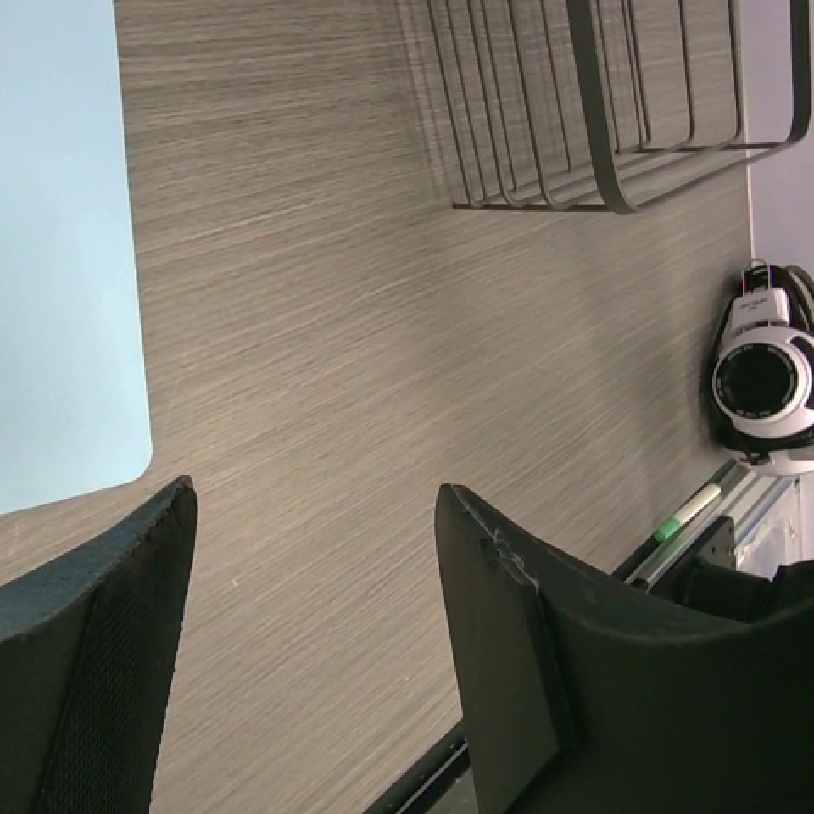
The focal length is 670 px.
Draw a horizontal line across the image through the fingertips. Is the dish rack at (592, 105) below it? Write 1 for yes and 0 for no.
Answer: 0.
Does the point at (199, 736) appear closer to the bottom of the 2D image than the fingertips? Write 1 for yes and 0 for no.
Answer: 1.
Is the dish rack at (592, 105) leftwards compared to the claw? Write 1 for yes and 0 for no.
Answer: 0
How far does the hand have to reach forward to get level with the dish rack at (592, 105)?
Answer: About 18.8cm.
